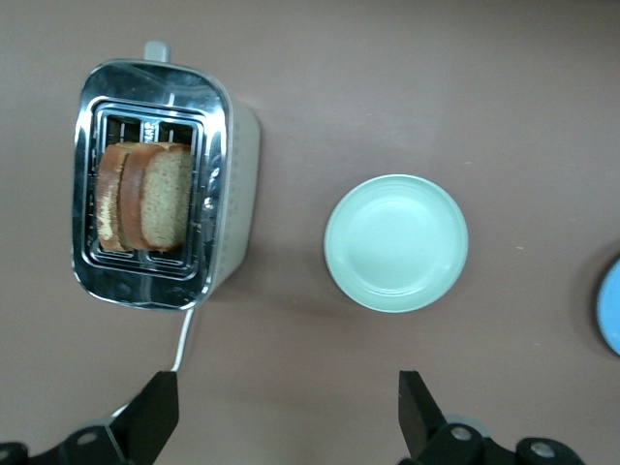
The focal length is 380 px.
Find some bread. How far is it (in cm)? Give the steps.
Position in the image: (156, 181)
Edges: (150, 249), (158, 142)
Size in pixels = sqrt((158 - 150)**2 + (249 - 142)**2) = 107 px
True size ~ 10.0 cm
Distance = focal length * true size / size in pixels = 380 * 10.0 / 107 = 35.5 cm
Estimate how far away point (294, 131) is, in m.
0.536
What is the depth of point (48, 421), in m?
0.618
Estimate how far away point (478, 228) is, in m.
0.550
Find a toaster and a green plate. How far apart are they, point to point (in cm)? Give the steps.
Toaster: pixel (149, 99), depth ~ 35.5 cm
Green plate: pixel (397, 232), depth ~ 54.7 cm
Offset in the image plane ~ 30.5 cm
Depth offset = 54.7 - 35.5 = 19.2 cm
Distance = sqrt(offset in the image plane**2 + depth offset**2) = sqrt(30.5**2 + 19.2**2) = 36.0 cm
